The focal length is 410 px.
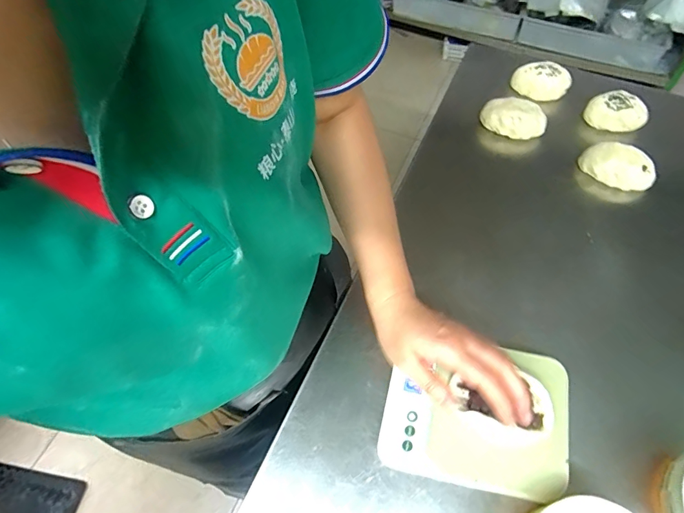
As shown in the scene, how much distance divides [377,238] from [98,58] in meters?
0.276

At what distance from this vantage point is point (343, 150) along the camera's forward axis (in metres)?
0.396

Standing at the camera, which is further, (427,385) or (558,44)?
(558,44)

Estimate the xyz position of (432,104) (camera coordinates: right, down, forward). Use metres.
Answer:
(0.467, -0.778, 2.058)

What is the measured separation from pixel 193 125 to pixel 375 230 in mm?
230

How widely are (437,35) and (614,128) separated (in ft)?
5.347

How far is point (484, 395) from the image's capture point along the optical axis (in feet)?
1.053

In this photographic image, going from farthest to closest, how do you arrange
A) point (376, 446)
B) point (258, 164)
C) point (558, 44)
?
point (558, 44), point (376, 446), point (258, 164)

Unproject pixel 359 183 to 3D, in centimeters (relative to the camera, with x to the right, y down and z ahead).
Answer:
(1.8, -7.1, 39.9)

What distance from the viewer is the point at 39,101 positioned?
0.174m

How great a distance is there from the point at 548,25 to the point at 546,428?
192.2 centimetres

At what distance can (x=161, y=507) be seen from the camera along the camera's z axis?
119.4 centimetres

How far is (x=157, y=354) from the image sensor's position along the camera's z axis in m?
0.257

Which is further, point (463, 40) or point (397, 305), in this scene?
point (463, 40)

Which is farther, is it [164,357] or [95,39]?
[164,357]

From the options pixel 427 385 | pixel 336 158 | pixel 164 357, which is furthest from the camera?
pixel 336 158

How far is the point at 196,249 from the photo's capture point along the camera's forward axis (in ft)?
0.720

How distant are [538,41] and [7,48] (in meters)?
2.054

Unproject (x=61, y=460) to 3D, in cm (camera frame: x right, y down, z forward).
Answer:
(-77.4, 56.9, 123.1)

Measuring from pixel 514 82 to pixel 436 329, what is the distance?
1.757ft

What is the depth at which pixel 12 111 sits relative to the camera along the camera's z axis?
0.560 feet

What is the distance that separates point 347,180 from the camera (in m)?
0.400

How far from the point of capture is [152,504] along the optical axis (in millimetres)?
1199
